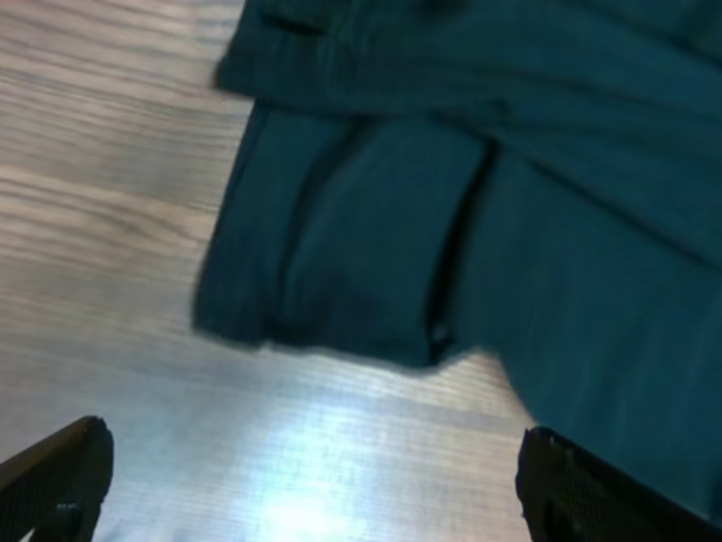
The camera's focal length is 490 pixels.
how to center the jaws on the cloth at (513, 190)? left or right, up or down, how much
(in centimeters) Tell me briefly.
9.0 centimetres right and 0.7 centimetres up, then it's aligned.

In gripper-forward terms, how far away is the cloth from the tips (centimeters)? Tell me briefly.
Around 14.8 centimetres to go.

